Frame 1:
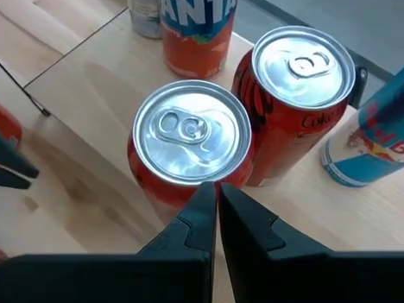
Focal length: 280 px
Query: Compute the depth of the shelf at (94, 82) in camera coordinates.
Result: About 28.1 centimetres
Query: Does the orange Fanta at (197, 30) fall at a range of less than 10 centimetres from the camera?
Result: No
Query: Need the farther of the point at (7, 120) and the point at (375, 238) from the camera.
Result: The point at (7, 120)
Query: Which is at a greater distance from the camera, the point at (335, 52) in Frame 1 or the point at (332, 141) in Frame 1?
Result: The point at (332, 141) in Frame 1
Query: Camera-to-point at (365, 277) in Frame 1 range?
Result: About 3.5 centimetres
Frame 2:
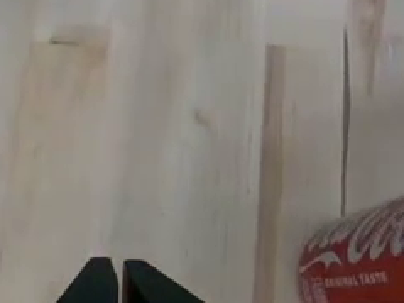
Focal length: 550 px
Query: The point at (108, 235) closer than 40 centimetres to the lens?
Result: Yes
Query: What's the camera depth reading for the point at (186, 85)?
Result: About 31.4 centimetres
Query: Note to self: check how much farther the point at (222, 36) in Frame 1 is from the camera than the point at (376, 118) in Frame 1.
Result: About 5.4 centimetres
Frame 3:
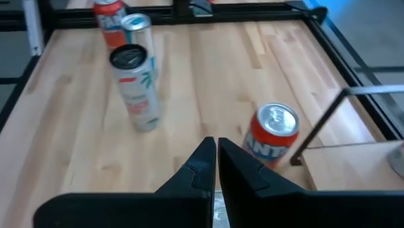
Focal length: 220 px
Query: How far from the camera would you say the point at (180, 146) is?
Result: About 39.1 centimetres
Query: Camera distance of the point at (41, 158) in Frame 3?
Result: About 36.9 centimetres
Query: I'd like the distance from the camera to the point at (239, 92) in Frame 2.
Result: About 31.8 centimetres
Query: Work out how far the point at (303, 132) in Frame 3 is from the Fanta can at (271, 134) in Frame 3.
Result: About 18.1 centimetres
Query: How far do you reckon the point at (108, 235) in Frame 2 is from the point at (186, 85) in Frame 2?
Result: About 9.4 centimetres
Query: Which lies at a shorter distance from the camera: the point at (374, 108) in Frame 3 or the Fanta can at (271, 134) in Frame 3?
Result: The Fanta can at (271, 134) in Frame 3
